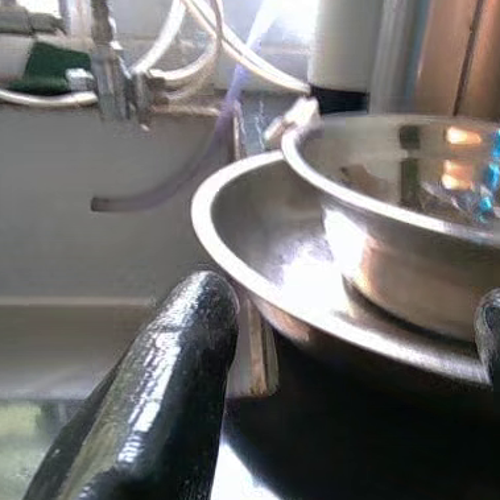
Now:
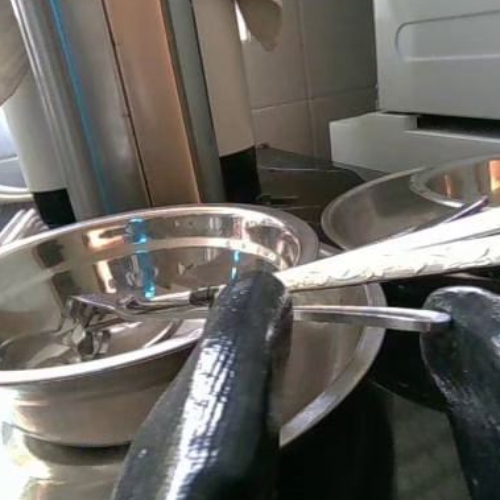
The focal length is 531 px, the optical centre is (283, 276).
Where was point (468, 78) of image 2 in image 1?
out of view
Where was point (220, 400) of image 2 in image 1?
moved
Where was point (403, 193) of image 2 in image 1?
out of view
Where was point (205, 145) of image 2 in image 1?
out of view
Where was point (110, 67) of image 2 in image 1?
out of view
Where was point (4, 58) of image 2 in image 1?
out of view
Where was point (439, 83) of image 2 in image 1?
out of view
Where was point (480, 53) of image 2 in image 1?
out of view
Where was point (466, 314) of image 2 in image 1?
on the gripper
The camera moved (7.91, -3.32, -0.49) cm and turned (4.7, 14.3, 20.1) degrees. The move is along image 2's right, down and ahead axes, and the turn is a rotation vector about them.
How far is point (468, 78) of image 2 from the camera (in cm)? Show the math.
Match in image 1: out of view, so can't triangulate
Depth ≈ 43.7 cm
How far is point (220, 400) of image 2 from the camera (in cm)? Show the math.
Match in image 1: it moved, so can't triangulate
Depth ≈ 6.3 cm
